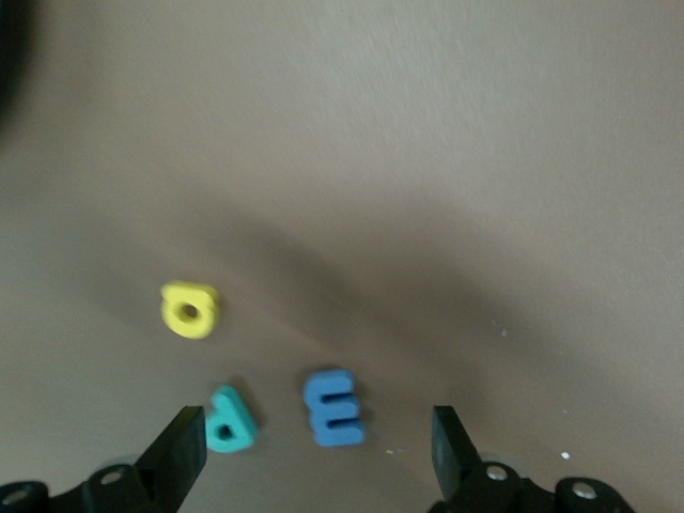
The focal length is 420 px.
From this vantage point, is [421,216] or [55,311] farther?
[55,311]

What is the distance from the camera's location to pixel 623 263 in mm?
172

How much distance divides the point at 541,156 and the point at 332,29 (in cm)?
9.9

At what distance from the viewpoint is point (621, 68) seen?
6.14 inches

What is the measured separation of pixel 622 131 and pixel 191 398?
0.760 ft

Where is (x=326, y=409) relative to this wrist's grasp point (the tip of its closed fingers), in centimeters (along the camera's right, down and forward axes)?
(0.1, 1.0, 3.6)

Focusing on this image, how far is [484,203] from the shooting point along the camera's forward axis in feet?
0.571

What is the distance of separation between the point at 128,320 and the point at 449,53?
19.4cm

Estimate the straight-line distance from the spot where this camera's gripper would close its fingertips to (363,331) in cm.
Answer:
4.6

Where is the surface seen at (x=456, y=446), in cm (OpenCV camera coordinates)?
(3.3, 5.4, 12.1)

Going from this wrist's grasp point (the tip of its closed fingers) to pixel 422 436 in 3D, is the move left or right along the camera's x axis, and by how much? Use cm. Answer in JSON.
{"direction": "right", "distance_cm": 4.8}

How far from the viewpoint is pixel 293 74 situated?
0.566ft

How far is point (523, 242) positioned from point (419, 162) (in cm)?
5.6

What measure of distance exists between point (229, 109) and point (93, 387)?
0.165 metres

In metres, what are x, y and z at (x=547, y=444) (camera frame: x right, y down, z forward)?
(0.096, 0.087, 0.195)

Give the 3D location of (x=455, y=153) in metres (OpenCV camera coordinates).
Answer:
(0.046, -0.045, 0.171)

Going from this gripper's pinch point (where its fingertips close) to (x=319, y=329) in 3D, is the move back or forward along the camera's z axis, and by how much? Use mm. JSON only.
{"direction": "forward", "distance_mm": 33}

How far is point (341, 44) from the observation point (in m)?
0.167

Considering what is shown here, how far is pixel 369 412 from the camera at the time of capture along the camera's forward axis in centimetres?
20.4

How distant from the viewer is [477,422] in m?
0.197

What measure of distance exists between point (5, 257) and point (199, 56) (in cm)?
14.5

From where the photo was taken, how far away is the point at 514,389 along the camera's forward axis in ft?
0.627

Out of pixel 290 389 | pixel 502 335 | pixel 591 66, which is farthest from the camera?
pixel 290 389

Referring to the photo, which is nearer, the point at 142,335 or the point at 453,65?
the point at 453,65

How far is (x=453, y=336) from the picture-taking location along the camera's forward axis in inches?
7.45

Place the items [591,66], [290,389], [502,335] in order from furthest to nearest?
[290,389]
[502,335]
[591,66]

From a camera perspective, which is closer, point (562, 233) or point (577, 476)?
point (562, 233)
